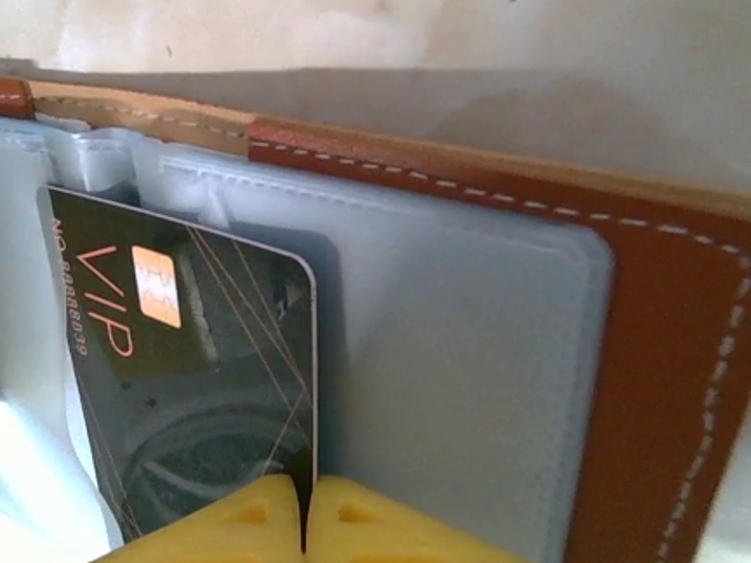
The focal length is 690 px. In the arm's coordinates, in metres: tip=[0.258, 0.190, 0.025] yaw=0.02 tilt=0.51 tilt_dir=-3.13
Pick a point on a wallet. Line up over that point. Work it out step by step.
Wallet: pixel (685, 336)
Going straight down, the gripper lands at: (341, 466)
Error right in the picture ~ 0.039 m
Error up in the picture ~ 0.033 m
Picture right, in the arm's axes = (cos(yaw), sin(yaw)) = (cos(0.02), sin(0.02)) = (1.000, 0.020)
Picture up, in the arm's axes = (-sin(yaw), cos(yaw)) = (-0.020, 1.000)
Move = error right * picture right + error up * picture up = 0.039 * (1.000, 0.020) + 0.033 * (-0.020, 1.000) = (0.038, 0.034) m
Goal = tip + move = (0.258, 0.190) + (0.038, 0.034) = (0.296, 0.224) m
Distance to move = sqrt(0.038**2 + 0.034**2) = 0.051 m
Lined up to begin with (within 0.02 m)? 0.051 >= 0.02, so no
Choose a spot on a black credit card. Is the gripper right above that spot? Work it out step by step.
Black credit card: pixel (183, 353)
Going straight down, the gripper lands at: (341, 466)
Error right in the picture ~ -0.025 m
Error up in the picture ~ 0.014 m
Picture right, in the arm's axes = (cos(yaw), sin(yaw)) = (cos(0.02), sin(0.02)) = (1.000, 0.020)
Picture up, in the arm's axes = (-sin(yaw), cos(yaw)) = (-0.020, 1.000)
Move = error right * picture right + error up * picture up = -0.025 * (1.000, 0.020) + 0.014 * (-0.020, 1.000) = (-0.025, 0.013) m
Goal = tip + move = (0.258, 0.190) + (-0.025, 0.013) = (0.233, 0.203) m
Distance to move = sqrt((-0.025)**2 + 0.013**2) = 0.028 m
Lined up (within 0.02 m)? 0.028 >= 0.02, so no
